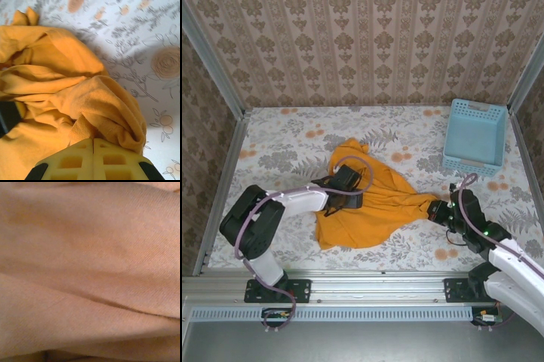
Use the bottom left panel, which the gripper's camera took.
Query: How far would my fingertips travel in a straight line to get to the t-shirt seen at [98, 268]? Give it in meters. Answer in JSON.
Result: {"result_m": 0.046}
